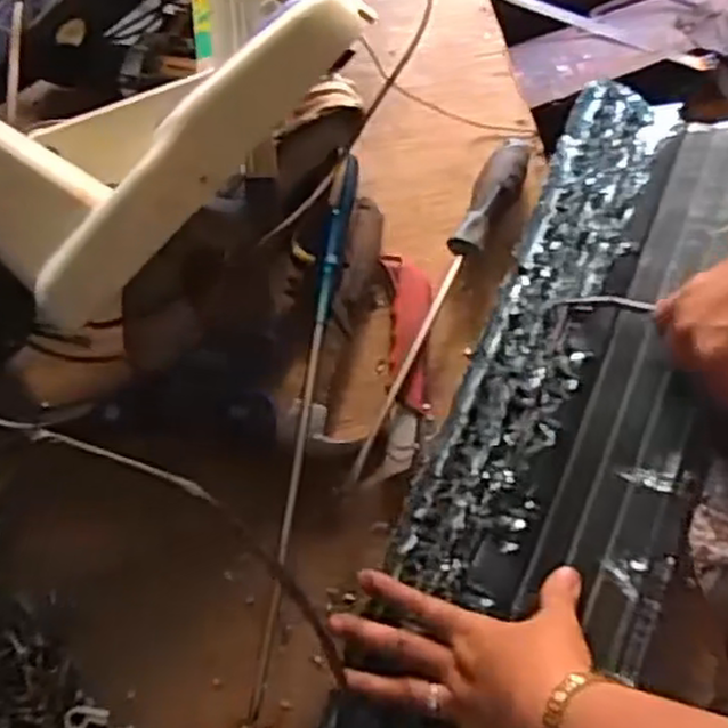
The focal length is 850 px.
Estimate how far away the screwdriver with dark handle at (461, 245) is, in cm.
62.9
